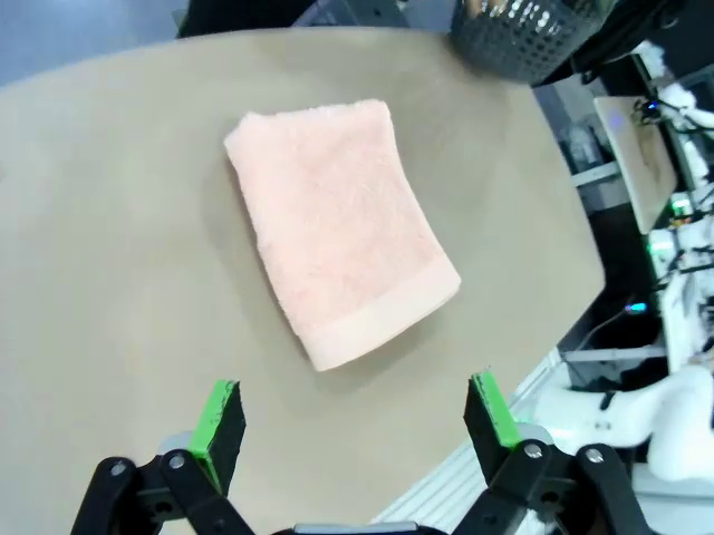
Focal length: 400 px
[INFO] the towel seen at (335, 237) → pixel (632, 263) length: 164.6 cm
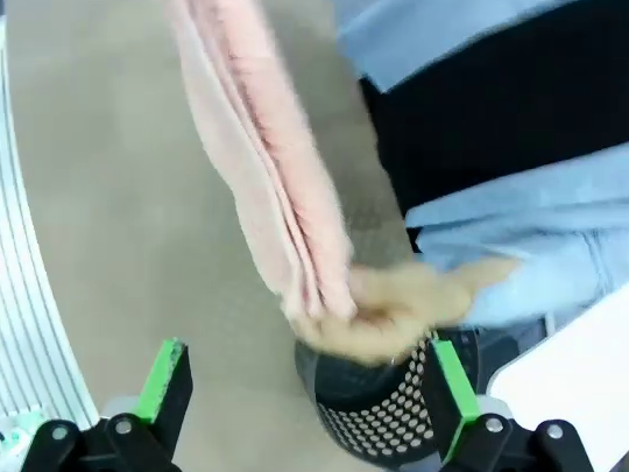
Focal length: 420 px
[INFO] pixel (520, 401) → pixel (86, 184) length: 94.8 cm
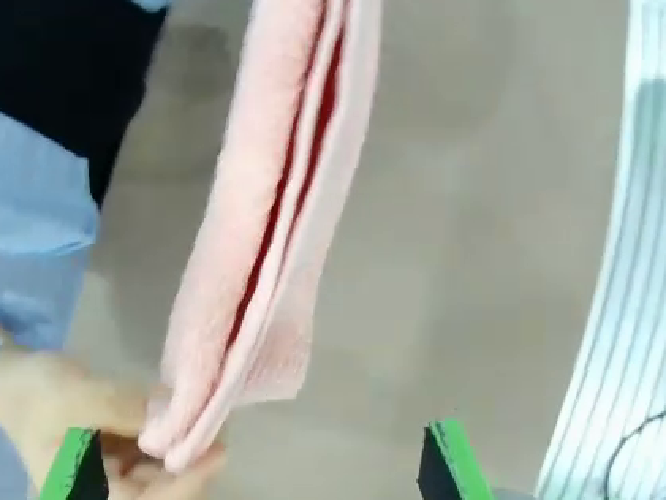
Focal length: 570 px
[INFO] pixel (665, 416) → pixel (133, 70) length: 87.1 cm
